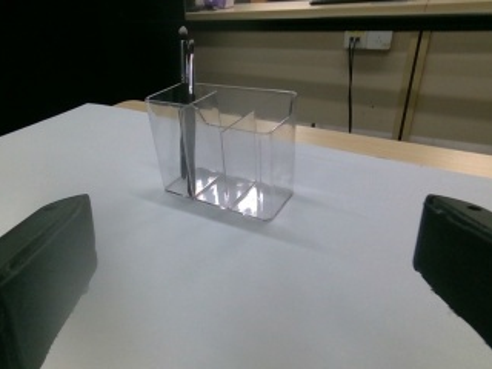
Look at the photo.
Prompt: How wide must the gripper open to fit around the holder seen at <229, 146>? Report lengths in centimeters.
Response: Around 13.3 centimeters

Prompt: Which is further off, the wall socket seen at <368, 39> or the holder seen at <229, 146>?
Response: The wall socket

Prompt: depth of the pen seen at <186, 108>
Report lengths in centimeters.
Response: Around 28.2 centimeters

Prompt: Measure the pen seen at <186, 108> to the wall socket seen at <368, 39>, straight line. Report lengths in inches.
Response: Around 49.4 inches

